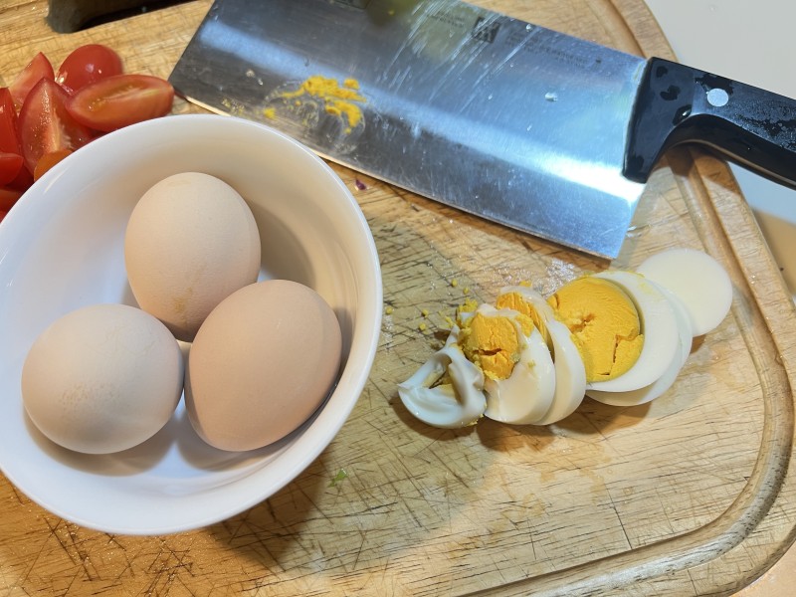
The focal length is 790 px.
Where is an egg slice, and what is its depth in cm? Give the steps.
Location: (557, 348)
Edge pixels: (526, 287), (574, 411)
Size in pixels = sqrt((574 - 526)^2 + (411 - 287)^2) = 133 px
Real size: about 4.4 cm
Depth = focal length * real size / size in pixels = 790 * 4.4 / 133 = 26.1 cm
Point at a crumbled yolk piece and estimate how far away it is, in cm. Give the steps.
Location: (600, 325)
Edge pixels: (576, 280), (625, 372)
Size in pixels = sqrt((625 - 576)^2 + (372 - 280)^2) = 104 px
Real size: about 3.6 cm
Depth = focal length * real size / size in pixels = 790 * 3.6 / 104 = 27.3 cm
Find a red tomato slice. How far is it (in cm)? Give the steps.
Location: (121, 101)
Edge pixels: (69, 110), (173, 93)
Size in pixels = sqrt((173 - 69)^2 + (110 - 93)^2) = 105 px
Real size: about 4.1 cm
Depth = focal length * real size / size in pixels = 790 * 4.1 / 105 = 30.8 cm
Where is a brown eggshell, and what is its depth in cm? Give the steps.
Location: (190, 250)
Edge pixels: (170, 329), (208, 176)
Size in pixels = sqrt((208 - 170)^2 + (329 - 176)^2) = 158 px
Real size: about 4.6 cm
Depth = focal length * real size / size in pixels = 790 * 4.6 / 158 = 23.0 cm
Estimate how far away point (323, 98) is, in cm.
30.5
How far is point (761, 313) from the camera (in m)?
0.288
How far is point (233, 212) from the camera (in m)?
0.232
